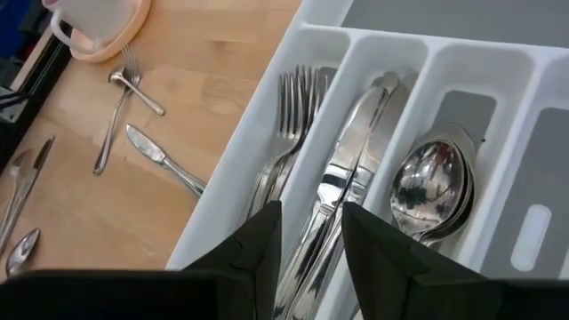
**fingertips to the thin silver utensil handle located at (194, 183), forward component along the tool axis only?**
That'd be 181 millimeters.

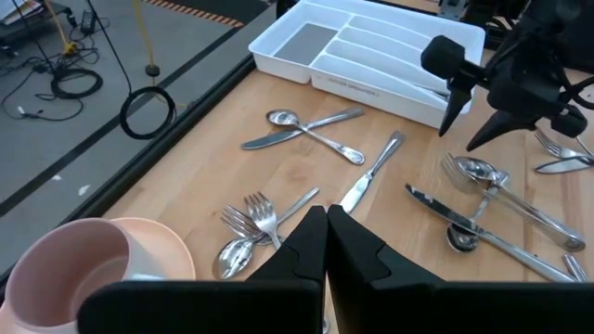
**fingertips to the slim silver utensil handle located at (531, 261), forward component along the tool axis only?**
That'd be 195 millimeters.

